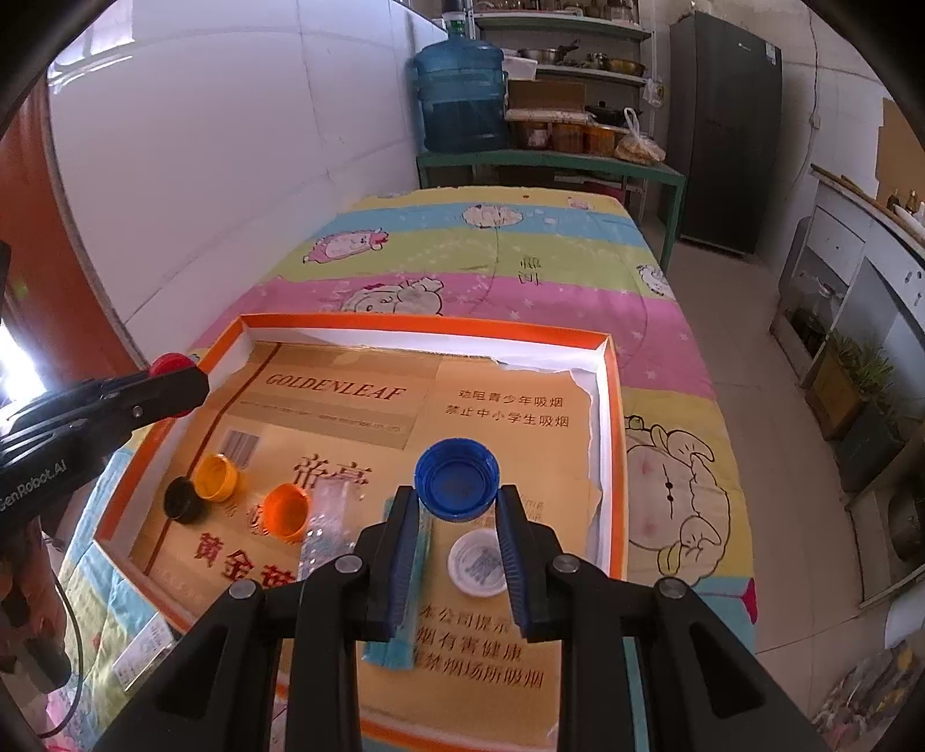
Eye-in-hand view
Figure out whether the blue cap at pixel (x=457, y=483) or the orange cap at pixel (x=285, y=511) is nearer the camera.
The blue cap
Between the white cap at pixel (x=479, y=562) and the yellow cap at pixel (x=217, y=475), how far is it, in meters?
Roughly 0.167 m
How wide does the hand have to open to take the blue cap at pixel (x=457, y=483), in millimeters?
Roughly 29 mm
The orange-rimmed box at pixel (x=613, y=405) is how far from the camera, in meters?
Roughly 0.178 m
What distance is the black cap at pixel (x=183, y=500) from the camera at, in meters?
Roughly 0.168 m
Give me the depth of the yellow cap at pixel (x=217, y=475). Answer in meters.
Roughly 0.183 m
